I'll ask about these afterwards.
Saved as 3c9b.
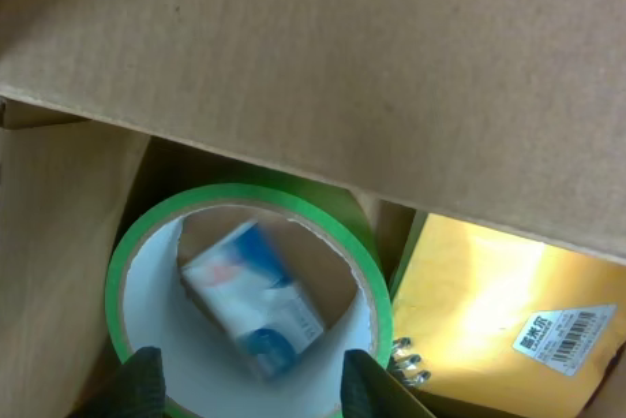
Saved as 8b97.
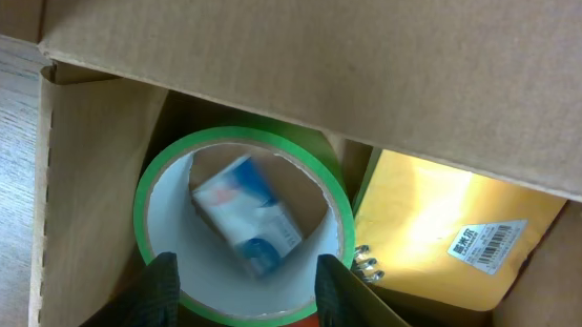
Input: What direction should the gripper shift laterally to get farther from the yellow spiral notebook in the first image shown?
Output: left
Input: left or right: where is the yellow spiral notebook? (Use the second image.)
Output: right
